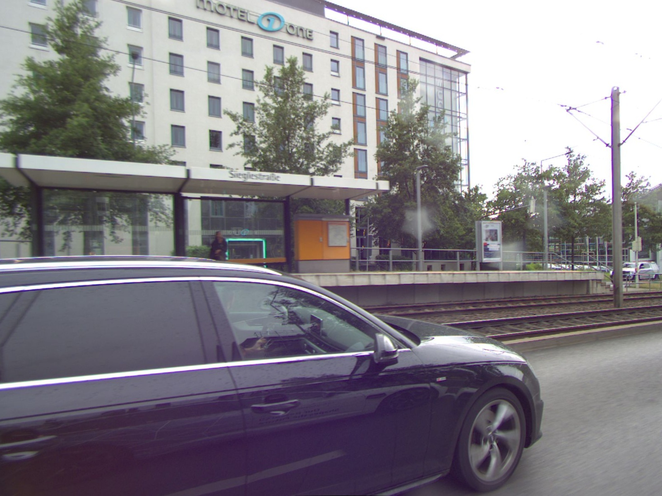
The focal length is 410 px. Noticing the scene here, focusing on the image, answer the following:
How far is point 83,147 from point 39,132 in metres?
3.48

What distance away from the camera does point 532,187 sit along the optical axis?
34.5 metres

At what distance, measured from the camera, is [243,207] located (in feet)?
114

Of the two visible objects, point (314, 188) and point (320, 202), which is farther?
point (320, 202)

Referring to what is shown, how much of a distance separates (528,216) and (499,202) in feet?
8.81

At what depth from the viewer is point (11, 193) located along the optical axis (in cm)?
2222

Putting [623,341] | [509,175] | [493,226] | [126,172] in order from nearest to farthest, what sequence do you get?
1. [623,341]
2. [126,172]
3. [493,226]
4. [509,175]

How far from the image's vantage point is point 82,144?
64.5 ft

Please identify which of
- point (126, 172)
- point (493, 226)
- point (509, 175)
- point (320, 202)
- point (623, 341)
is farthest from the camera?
point (509, 175)

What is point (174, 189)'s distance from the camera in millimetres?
12739

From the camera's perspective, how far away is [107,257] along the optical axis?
12071mm

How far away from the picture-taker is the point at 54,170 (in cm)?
1002

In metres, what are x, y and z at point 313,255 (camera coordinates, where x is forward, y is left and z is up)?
(14.49, 0.62, -0.26)

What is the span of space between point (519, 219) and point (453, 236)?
6.18 meters

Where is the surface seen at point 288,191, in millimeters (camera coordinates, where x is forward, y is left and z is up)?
(13983, 1444, 1854)

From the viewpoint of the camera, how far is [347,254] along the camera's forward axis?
15.3 meters

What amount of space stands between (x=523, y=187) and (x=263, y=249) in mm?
23284

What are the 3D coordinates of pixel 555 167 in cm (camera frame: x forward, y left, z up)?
(3557, -1997, 691)

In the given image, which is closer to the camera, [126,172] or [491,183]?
[126,172]

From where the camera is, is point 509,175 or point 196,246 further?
point 509,175

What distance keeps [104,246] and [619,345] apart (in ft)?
41.6

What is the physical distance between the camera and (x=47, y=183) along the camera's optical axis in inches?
449

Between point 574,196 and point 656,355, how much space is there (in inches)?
1376
